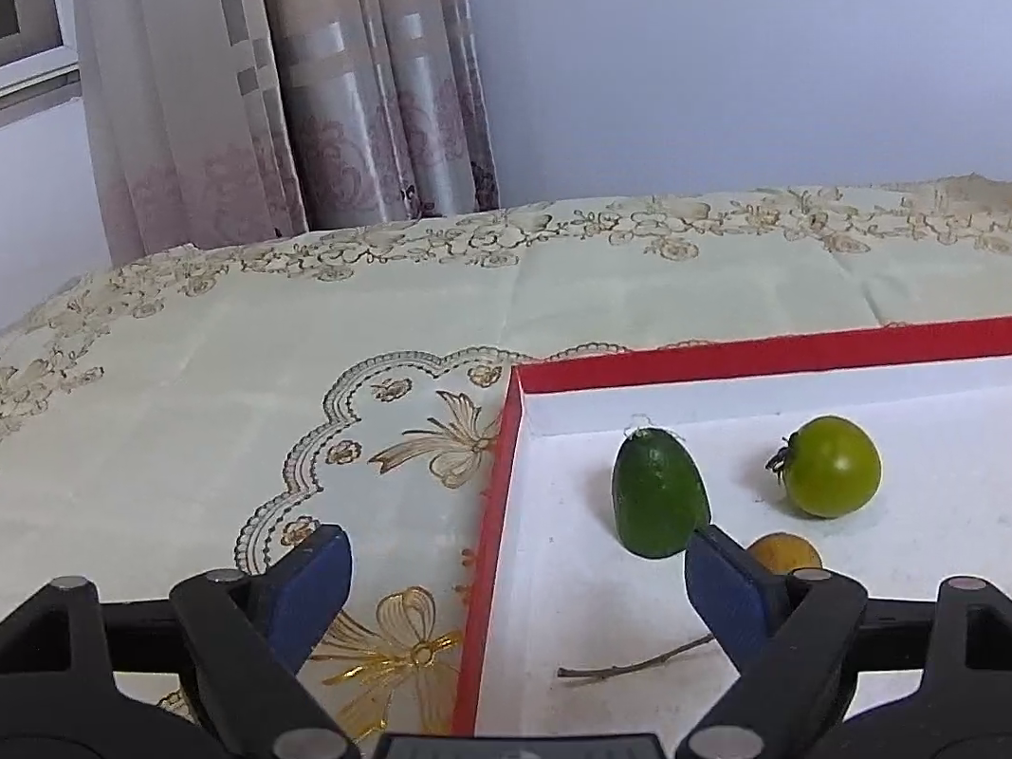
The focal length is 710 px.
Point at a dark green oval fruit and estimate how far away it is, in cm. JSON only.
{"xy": [657, 490], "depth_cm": 22.4}
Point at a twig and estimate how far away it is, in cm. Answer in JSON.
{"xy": [636, 667], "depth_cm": 19.6}
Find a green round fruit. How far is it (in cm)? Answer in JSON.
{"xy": [834, 466], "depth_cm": 22.0}
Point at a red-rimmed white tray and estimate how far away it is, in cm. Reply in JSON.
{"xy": [809, 353], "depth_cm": 28.3}
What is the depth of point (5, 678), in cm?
6.0
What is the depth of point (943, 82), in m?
0.918
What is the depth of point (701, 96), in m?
1.096
